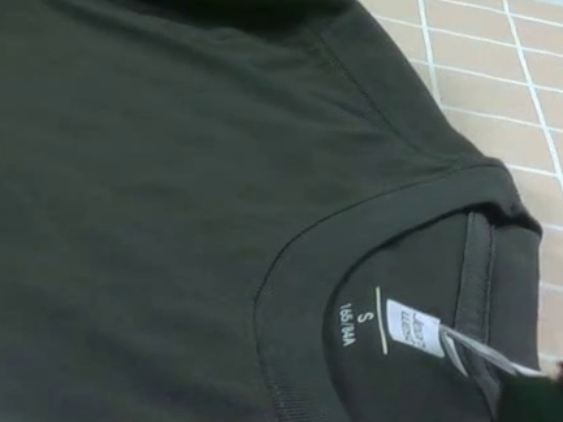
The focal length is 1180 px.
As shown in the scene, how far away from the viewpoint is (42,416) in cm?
31.8

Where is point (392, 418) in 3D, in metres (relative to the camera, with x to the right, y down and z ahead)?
(0.032, 0.060, 0.346)

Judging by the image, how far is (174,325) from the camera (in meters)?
0.357

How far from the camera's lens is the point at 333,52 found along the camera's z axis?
506 mm

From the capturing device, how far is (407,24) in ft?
1.845

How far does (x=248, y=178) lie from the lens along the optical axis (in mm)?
428

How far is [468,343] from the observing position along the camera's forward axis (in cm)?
37.6

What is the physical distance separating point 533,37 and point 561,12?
0.041 metres

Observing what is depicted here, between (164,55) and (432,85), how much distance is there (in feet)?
0.395

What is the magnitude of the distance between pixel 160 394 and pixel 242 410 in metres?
0.024

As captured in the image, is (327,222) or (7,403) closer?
(7,403)

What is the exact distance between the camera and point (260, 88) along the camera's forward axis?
1.560ft

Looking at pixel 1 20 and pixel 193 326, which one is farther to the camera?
pixel 1 20

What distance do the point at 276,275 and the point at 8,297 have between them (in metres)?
0.088

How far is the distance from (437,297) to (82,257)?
11.6 centimetres

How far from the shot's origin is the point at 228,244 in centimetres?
39.5

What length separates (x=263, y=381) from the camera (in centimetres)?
34.7

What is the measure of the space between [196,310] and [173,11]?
0.192 m

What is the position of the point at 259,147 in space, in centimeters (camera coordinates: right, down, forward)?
(-0.8, -2.4, 44.5)

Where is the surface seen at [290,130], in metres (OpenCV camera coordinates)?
(0.004, -0.031, 0.457)

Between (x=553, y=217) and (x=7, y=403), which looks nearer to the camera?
(x=7, y=403)
